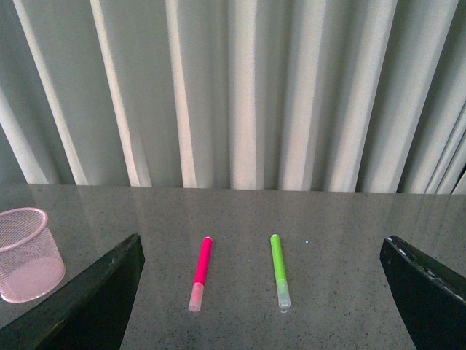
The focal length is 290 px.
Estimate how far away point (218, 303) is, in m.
0.39
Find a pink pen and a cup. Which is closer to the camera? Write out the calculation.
Pink pen: pixel (200, 280), depth ≈ 41.3 cm
Cup: pixel (25, 255), depth ≈ 36.4 cm
Comparison: 36.4 < 41.3
Closer to the camera: cup
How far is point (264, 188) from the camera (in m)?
0.68
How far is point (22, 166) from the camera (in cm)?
66.6
